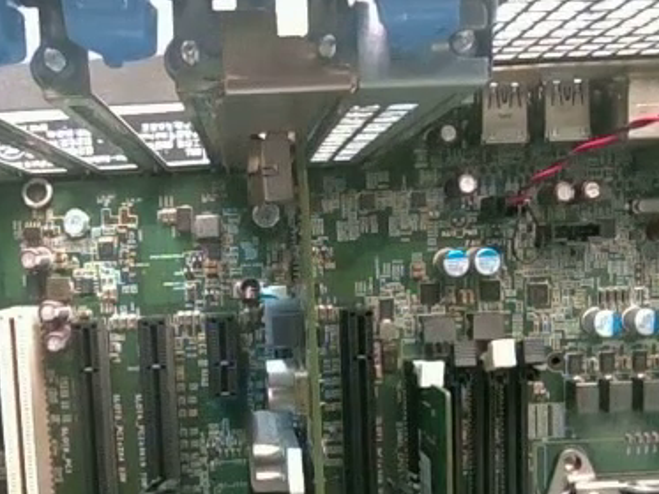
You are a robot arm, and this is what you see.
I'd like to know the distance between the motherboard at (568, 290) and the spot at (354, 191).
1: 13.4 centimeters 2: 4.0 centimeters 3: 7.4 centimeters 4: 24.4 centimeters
3
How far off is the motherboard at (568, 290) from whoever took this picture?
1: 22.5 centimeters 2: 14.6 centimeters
1
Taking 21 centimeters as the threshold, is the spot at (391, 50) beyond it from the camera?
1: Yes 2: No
2
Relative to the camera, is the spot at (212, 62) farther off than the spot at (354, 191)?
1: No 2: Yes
1
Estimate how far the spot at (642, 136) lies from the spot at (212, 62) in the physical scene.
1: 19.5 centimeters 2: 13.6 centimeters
2
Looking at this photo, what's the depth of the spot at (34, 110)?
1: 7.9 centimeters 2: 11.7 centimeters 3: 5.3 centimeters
2
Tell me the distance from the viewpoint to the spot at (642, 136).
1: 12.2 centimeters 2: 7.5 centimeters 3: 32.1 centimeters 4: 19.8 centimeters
4
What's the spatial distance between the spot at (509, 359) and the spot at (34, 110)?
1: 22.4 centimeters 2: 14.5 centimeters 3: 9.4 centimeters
2
